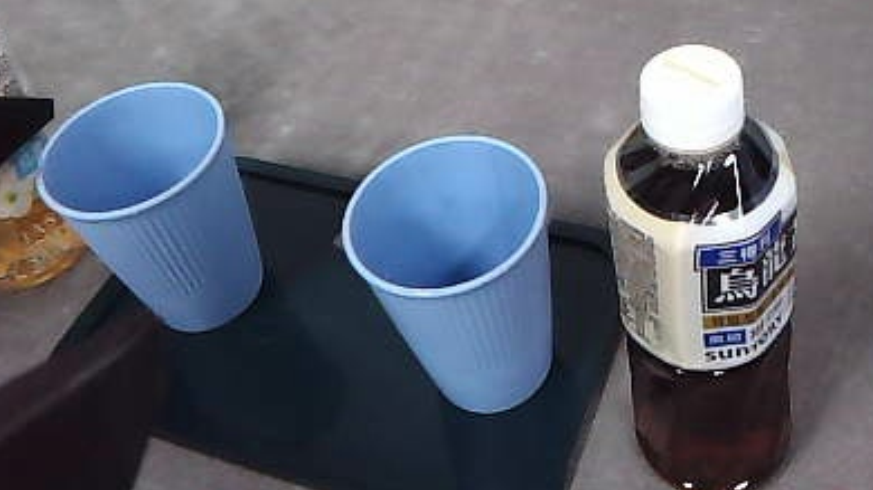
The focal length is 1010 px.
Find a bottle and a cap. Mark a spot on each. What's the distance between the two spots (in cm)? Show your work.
Bottle: at (701, 191), depth ≈ 30.3 cm
Cap: at (692, 83), depth ≈ 29.6 cm
Offset in the image plane ≈ 3.3 cm
Depth offset = 30.3 − 29.6 = 0.7 cm
Total distance = √(offset in the image plane² + depth offset²) = √(3.3² + 0.7²) = 3.4 cm
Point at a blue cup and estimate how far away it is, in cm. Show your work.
Location: (139, 168)
Opposite edges: (88, 108), (259, 284)
Apparent size = √((259 − 88)² + (284 − 108)²) = 245 px
Real size ≈ 11.9 cm
Distance from the camera = focal length × real size ÷ apparent size = 1010 × 11.9 ÷ 245 = 49.1 cm
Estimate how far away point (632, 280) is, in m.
0.334
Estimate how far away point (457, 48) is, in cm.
64.2
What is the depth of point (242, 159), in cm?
59.1
